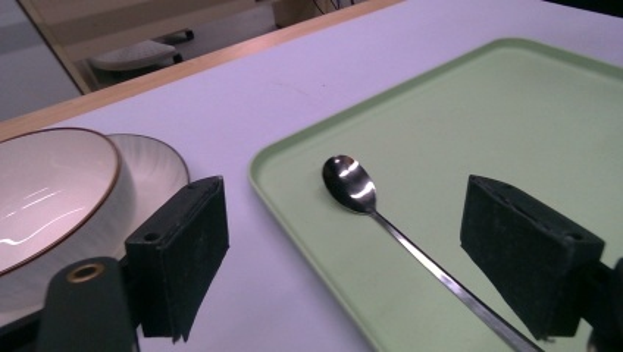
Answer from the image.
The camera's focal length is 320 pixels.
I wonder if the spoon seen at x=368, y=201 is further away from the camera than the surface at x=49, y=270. yes
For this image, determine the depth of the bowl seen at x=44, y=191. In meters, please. 0.211
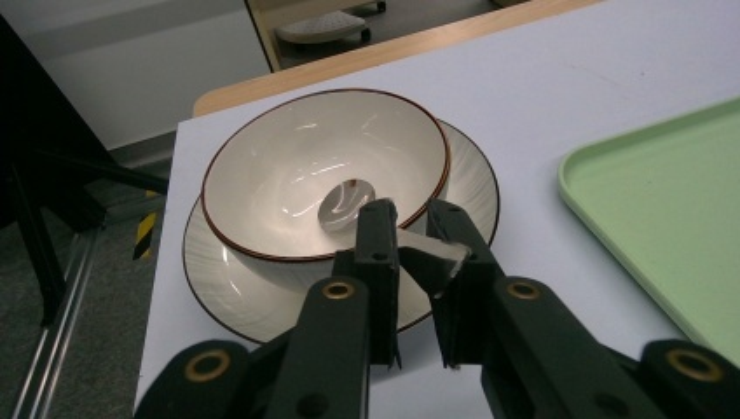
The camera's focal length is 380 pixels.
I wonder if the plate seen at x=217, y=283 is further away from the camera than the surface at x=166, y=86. no
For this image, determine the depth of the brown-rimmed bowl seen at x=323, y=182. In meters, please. 0.218
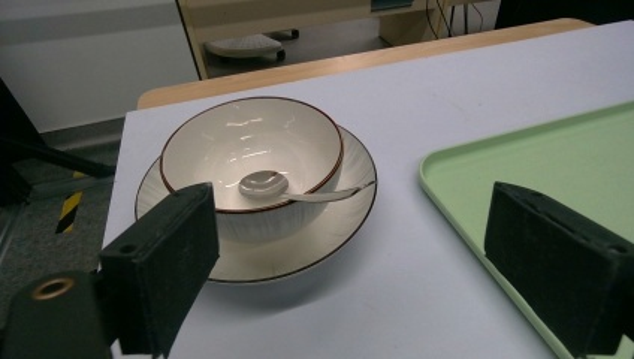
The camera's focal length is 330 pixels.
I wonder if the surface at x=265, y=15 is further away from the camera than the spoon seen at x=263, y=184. yes
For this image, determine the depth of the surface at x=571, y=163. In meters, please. 0.289
